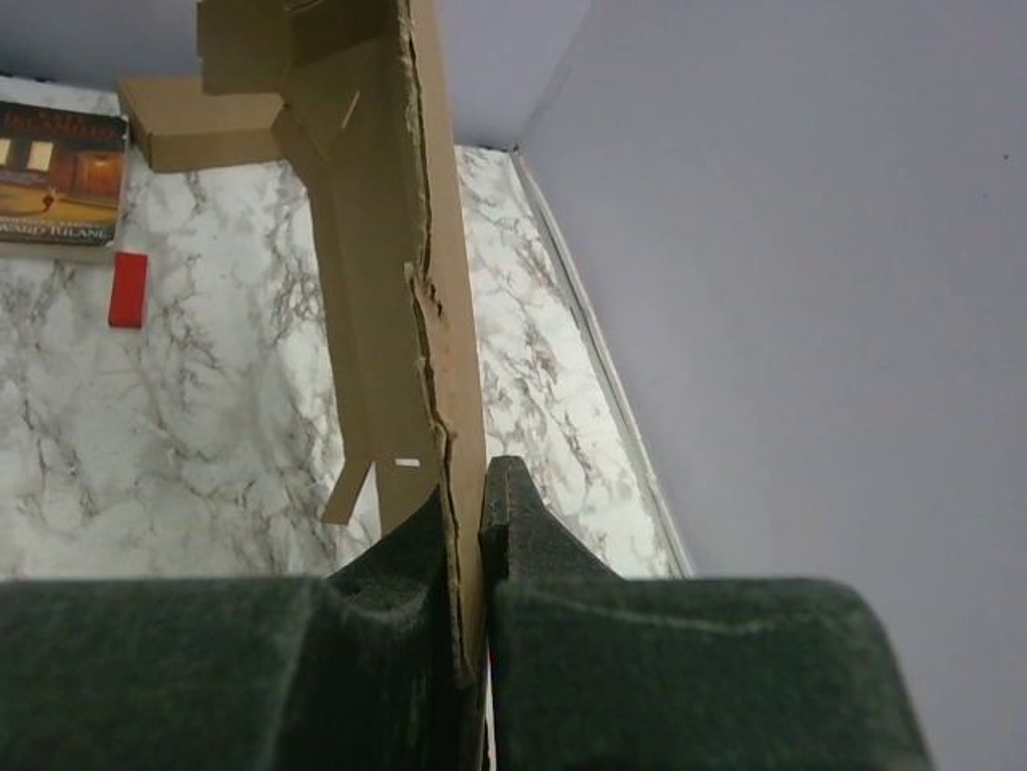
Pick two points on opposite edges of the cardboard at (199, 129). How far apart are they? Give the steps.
True size: about 11.1 cm
Endpoints: (199, 79), (199, 167)
Size in the image = 167 - 79 = 88 px
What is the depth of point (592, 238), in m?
0.940
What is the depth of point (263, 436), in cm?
63.4
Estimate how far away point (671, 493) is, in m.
0.823
